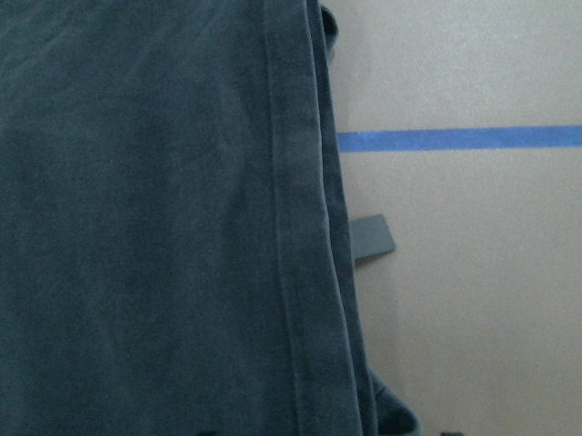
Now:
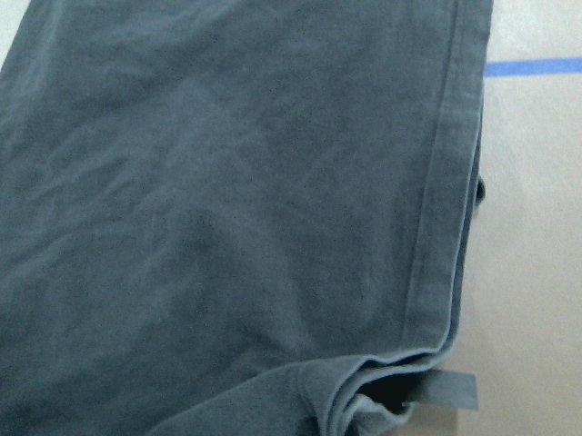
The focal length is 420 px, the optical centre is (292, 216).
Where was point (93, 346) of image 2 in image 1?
out of view
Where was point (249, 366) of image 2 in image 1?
out of view
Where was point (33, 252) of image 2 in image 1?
out of view
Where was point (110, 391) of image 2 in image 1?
out of view
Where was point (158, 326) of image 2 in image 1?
out of view
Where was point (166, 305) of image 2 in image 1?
out of view
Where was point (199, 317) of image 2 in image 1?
out of view
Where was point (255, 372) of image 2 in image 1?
out of view
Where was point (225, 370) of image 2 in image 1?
out of view
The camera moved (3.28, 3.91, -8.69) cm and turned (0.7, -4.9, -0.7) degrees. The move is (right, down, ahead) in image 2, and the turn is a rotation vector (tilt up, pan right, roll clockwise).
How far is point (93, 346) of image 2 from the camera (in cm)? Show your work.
Same point in image 1: out of view, so can't triangulate
Estimated depth ≈ 24.4 cm
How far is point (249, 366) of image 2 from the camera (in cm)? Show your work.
Same point in image 1: out of view, so can't triangulate
Estimated depth ≈ 22.1 cm
